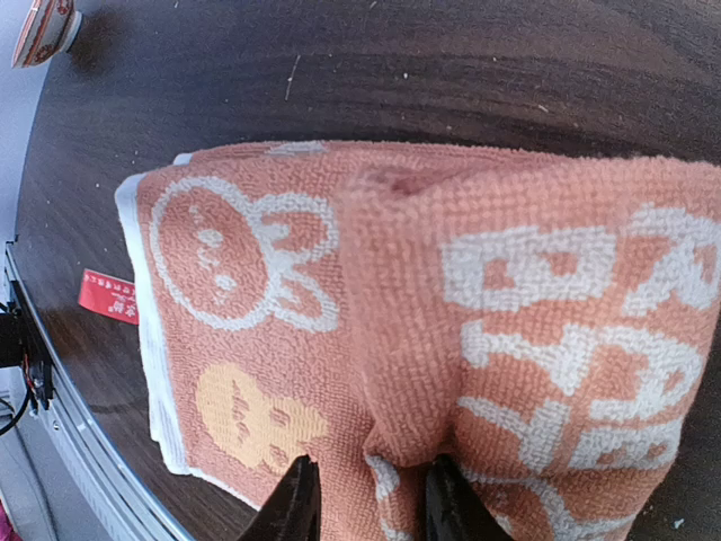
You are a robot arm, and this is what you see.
Between the spot at pixel <430, 73> and the spot at pixel <530, 517>, the one that lies farther from the camera is the spot at pixel <430, 73>.
The distance from the camera to the spot at pixel <177, 114> is 16.0 centimeters.
The spot at pixel <433, 122> sits 10.1 centimeters from the camera.
The distance separating the spot at pixel <177, 114> and the spot at pixel <359, 384> is roughly 15.3 centimeters.
The camera depth at the spot at pixel <470, 205> is 5.0 centimeters.
From the viewpoint of this photo, the spot at pixel <359, 384> is 9.3 centimeters away.
From where the picture was taken, the spot at pixel <334, 317> is about 9.4 centimeters away.
